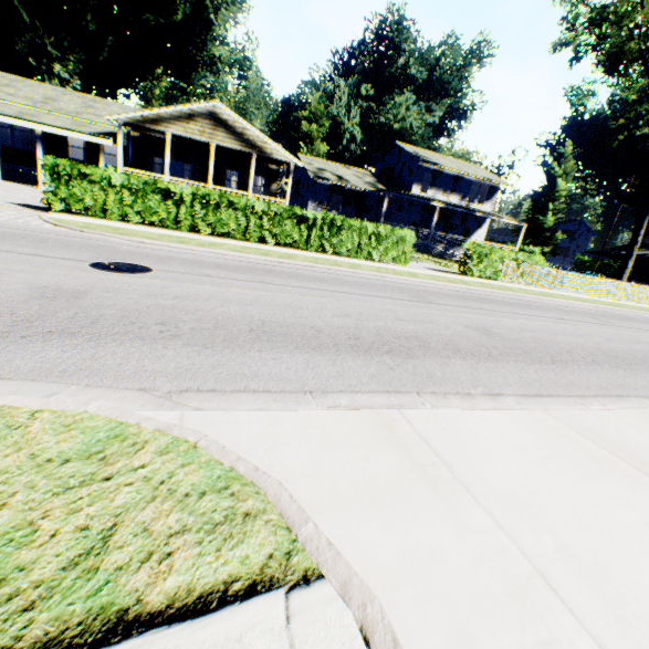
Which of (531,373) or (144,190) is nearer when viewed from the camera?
(531,373)

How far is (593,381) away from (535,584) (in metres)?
5.17

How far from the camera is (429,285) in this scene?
44.2 feet

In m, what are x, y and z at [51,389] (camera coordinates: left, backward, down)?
(2.32, -3.08, 0.56)

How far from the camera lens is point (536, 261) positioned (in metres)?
19.5

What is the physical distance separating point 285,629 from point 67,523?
4.10ft

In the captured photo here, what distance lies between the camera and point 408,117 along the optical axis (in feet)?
142

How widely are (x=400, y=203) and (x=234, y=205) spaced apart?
24321 mm

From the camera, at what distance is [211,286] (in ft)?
23.9

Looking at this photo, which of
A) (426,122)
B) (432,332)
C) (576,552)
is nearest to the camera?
(576,552)

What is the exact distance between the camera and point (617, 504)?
112 inches

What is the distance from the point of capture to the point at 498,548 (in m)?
2.23

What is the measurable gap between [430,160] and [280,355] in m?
35.0

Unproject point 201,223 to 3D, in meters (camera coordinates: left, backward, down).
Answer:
(4.81, -14.12, -3.96)

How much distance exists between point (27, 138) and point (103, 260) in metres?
34.3

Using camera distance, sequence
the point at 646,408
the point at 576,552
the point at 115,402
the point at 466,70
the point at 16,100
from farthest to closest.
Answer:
the point at 466,70
the point at 16,100
the point at 646,408
the point at 115,402
the point at 576,552

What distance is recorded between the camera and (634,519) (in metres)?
2.71

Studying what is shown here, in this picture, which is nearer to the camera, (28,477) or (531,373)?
(28,477)

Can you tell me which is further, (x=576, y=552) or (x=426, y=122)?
(x=426, y=122)

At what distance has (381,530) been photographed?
222 centimetres

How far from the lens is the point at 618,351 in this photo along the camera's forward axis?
858cm

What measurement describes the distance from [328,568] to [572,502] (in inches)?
85.5

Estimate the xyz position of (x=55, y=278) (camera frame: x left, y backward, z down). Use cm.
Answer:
(446, -602, -77)
